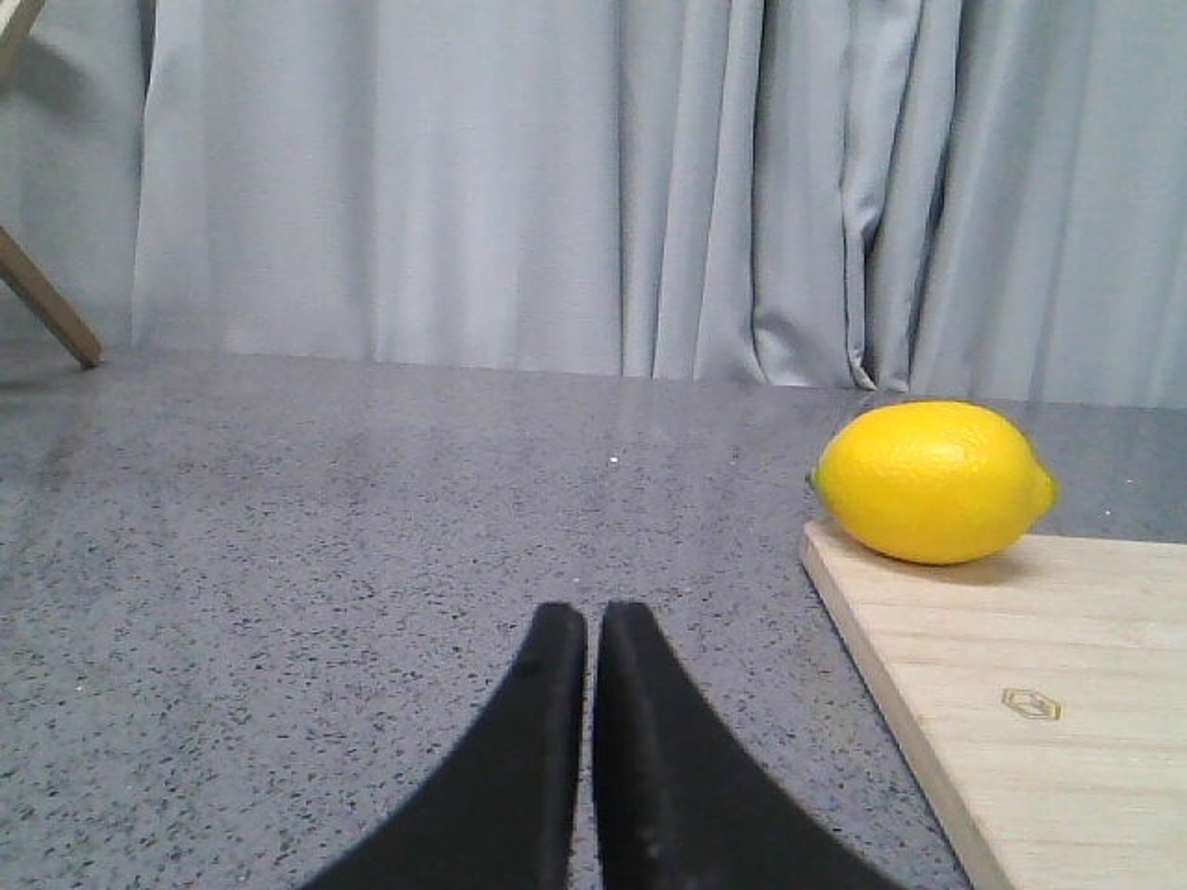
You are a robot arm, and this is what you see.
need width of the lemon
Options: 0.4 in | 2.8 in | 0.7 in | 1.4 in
2.8 in
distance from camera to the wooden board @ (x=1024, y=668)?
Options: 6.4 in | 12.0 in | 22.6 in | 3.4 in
12.0 in
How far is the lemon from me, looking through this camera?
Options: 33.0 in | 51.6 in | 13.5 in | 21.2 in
13.5 in
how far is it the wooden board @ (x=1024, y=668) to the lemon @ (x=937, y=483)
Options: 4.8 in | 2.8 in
2.8 in
